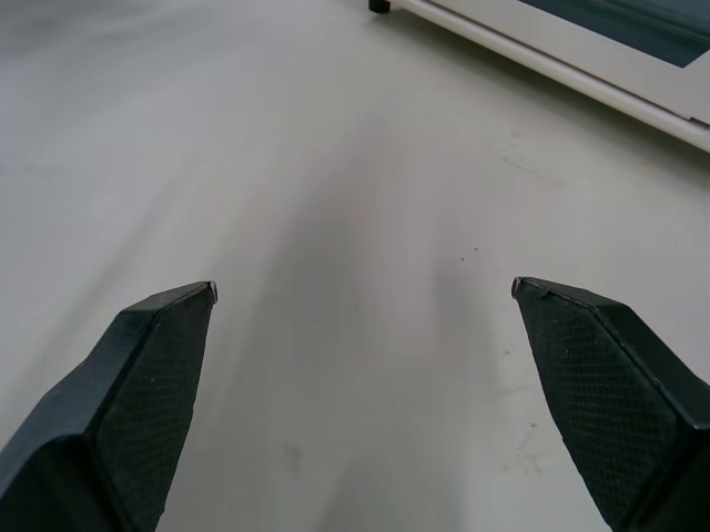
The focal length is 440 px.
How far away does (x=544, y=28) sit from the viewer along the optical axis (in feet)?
0.725

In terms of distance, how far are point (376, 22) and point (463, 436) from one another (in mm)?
265

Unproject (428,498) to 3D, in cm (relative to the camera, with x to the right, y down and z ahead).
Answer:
(2.1, 6.2, 11.5)

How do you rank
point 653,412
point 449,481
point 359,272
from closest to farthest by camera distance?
point 653,412 → point 449,481 → point 359,272

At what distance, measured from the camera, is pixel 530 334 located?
9.6 centimetres

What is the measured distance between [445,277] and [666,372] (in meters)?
0.103

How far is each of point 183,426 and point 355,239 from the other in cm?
10.5

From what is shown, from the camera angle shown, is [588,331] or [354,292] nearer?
[588,331]

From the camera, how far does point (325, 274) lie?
159 mm

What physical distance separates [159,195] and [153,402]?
0.124 meters

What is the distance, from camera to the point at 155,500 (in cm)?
6.8

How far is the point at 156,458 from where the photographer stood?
68 mm

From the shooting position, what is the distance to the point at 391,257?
167 millimetres

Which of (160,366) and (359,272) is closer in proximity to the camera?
(160,366)

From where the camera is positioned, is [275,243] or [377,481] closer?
[377,481]

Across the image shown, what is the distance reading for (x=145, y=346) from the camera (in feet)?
0.220

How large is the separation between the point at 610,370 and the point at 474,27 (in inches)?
9.14

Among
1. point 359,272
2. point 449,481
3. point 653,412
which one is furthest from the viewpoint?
point 359,272

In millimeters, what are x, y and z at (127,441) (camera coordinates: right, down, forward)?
(-31, 25, 60)

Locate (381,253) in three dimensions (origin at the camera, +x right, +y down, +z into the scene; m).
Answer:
(0.012, -0.005, 0.168)

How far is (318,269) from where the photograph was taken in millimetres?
160

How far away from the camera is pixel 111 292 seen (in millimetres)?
141

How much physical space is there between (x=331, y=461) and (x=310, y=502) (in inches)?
0.46
